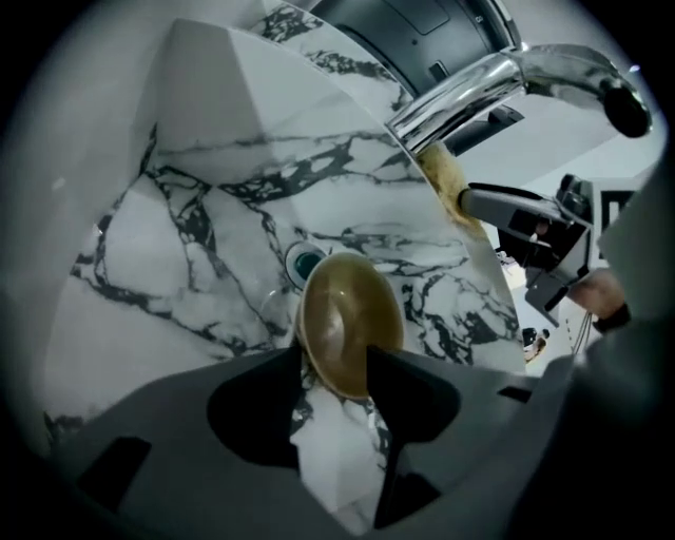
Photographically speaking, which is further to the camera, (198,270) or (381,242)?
(381,242)

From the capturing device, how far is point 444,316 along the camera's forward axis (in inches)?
8.06

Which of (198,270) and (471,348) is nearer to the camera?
(198,270)

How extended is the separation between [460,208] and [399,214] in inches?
2.72

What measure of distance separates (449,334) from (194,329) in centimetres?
28.3

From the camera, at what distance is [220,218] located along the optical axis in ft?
0.387

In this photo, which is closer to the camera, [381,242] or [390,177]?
[390,177]

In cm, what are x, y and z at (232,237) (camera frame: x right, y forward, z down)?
(-8.8, 12.1, -2.7)

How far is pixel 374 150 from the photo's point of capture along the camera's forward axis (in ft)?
0.312

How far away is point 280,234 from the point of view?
15.5 centimetres

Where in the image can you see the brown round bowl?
(347, 311)

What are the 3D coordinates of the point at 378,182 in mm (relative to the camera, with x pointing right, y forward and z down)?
(35, 118, -71)

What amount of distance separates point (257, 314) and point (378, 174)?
5.69 inches

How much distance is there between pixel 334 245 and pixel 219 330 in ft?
0.486

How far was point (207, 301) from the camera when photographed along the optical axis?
3.66 inches

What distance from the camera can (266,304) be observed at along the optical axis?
0.122 metres

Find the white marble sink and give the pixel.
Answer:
(158, 264)

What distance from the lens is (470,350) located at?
0.158m

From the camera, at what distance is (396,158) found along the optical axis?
0.098 metres
